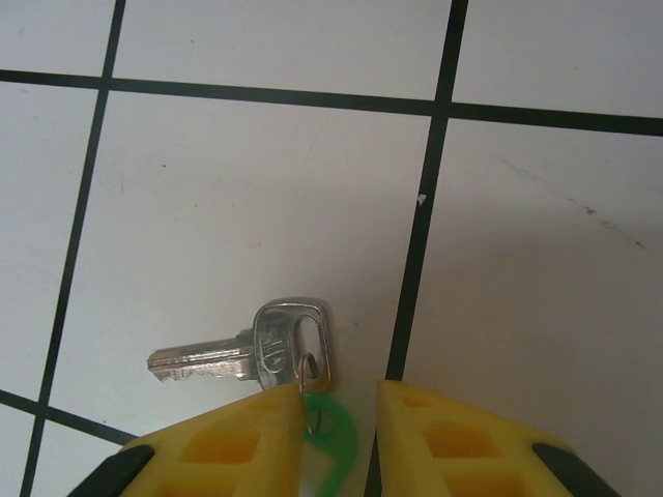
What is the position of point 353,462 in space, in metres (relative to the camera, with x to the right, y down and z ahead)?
(0.005, 0.050, 0.098)

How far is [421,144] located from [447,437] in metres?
0.064

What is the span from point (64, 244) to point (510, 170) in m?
0.126

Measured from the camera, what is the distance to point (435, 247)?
9.6cm

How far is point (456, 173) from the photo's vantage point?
3.78 inches

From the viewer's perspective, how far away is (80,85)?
0.125m

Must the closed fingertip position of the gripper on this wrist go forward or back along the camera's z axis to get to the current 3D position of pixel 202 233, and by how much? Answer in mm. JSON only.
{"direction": "forward", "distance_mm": 18}

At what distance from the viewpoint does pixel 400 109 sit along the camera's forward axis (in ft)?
0.329

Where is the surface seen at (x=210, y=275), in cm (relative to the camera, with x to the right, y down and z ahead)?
(-3.2, 0.6, 11.0)

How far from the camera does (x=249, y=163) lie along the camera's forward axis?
4.31 inches

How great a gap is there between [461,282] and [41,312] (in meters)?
0.122

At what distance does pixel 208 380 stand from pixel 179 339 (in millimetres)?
14

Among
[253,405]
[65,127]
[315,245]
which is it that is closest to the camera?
[253,405]

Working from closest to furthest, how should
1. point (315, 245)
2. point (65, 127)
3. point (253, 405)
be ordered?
point (253, 405)
point (315, 245)
point (65, 127)

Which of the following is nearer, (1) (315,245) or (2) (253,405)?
(2) (253,405)

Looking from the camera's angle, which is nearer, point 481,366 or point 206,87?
point 481,366

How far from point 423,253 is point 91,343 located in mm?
98

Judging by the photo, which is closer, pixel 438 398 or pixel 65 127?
pixel 438 398

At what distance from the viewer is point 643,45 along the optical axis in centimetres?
8.8

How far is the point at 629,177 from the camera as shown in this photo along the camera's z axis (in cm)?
8.7

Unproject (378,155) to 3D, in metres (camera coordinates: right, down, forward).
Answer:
(0.012, -0.024, 0.101)

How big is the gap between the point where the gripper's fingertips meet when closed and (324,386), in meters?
0.008

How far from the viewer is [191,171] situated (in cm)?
11.4

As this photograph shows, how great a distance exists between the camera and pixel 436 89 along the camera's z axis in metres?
0.098

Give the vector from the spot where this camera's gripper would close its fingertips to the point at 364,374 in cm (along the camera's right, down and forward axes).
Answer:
(0.6, -0.5, 0.5)

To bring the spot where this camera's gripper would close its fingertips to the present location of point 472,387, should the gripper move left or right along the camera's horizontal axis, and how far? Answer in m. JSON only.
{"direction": "right", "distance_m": 0.030}

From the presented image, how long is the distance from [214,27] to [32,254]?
0.290 ft
